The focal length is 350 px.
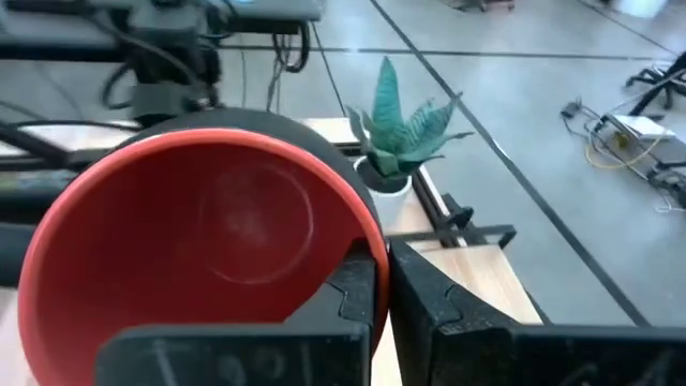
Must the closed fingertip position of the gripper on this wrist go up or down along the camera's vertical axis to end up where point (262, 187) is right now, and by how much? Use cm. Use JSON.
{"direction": "up", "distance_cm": 2.2}

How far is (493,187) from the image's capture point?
69.21 inches

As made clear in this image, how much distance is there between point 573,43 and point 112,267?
13.518 ft

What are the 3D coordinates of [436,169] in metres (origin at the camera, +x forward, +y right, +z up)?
(1.789, 0.472, 0.130)

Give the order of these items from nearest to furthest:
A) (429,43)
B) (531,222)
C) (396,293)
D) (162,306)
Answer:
(396,293), (162,306), (531,222), (429,43)

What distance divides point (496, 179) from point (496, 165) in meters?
0.122

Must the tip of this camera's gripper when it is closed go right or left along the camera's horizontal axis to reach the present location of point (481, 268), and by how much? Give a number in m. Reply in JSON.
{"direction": "right", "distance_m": 0.187}

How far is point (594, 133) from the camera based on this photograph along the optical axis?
2.167 m

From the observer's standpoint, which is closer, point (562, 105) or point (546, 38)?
point (562, 105)

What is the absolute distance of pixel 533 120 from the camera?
7.363 feet

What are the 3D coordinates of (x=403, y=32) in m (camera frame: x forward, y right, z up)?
(2.933, 0.497, 1.376)

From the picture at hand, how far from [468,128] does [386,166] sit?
5.714ft

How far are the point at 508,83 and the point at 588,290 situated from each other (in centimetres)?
170.0

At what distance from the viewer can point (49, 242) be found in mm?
85

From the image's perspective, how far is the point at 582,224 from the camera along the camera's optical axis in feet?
5.442

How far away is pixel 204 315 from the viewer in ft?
0.429

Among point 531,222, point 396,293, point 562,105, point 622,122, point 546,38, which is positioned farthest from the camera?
point 546,38

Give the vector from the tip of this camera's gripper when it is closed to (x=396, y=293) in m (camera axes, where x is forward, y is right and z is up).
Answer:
(-0.024, 0.002, -0.006)

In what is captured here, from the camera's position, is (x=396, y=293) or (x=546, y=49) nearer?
(x=396, y=293)

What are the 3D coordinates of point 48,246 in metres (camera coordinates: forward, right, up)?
(0.085, -0.073, -0.012)

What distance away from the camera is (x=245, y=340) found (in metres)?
0.034

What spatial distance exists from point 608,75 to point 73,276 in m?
3.768

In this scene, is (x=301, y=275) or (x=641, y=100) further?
(x=641, y=100)

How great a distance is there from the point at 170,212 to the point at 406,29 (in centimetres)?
323.6

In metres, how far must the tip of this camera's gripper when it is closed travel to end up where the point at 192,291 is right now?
0.076

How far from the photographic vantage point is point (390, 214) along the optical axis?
551 millimetres

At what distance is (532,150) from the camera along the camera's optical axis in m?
2.017
